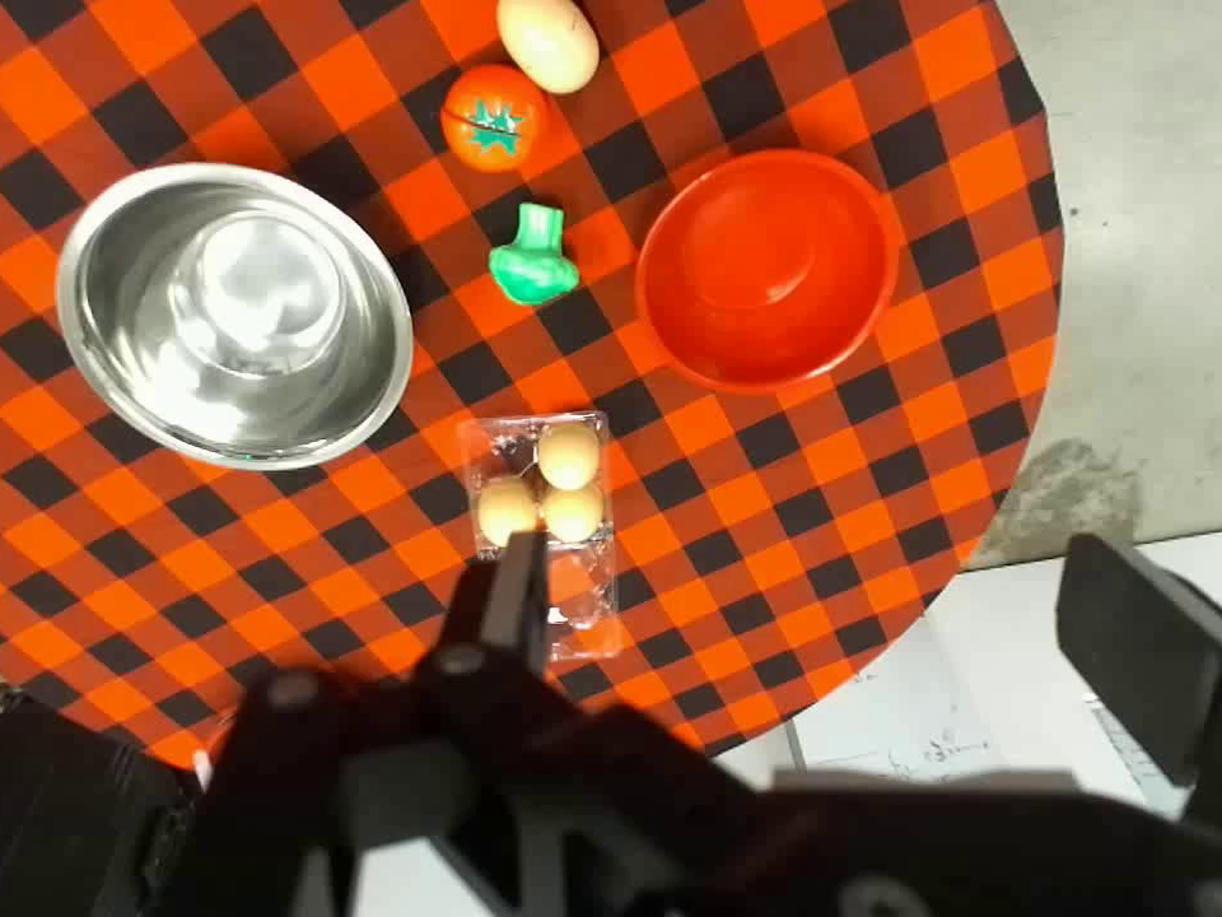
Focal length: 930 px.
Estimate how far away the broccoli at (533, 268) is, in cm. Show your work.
Physical size ≈ 5.9 cm
Endpoints: (518, 209), (542, 303)
Apparent size = √((542 − 518)² + (303 − 209)²) = 97 px
Distance = focal length × physical size ÷ apparent size = 930 × 5.9 ÷ 97 = 56.6 cm
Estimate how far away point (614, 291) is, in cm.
62.3
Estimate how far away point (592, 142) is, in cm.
56.9
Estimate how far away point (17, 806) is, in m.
1.36
